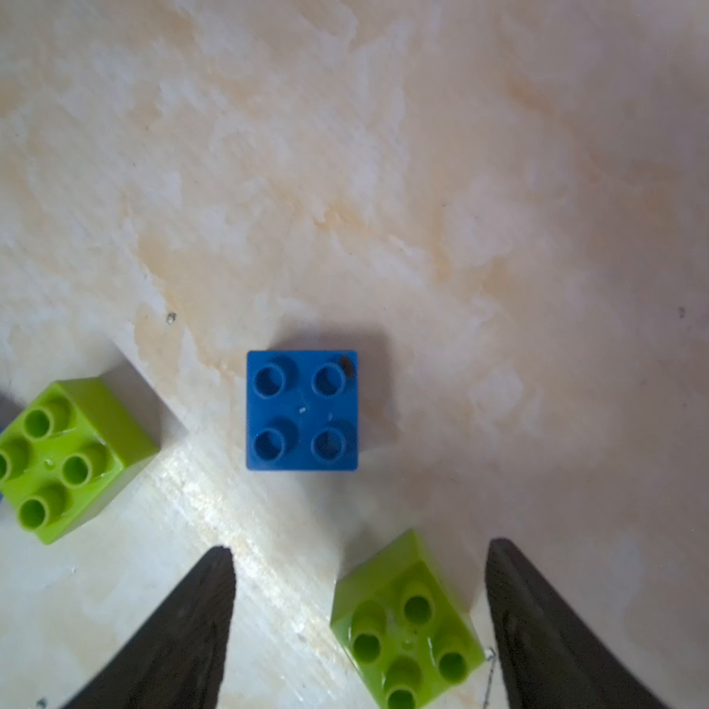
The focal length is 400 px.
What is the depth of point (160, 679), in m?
0.07
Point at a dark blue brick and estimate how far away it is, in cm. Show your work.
Position in the image: (301, 409)
Edges: (246, 410), (358, 410)
Apparent size = 358 − 246 = 112 px
Actual size ≈ 3.1 cm
Depth = focal length × actual size ÷ apparent size = 400 × 3.1 ÷ 112 = 11.1 cm
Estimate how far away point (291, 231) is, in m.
0.13
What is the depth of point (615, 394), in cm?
12.8
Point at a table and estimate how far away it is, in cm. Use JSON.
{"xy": [420, 154], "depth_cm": 13.2}
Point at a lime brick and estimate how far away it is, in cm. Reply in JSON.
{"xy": [406, 619], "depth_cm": 10.2}
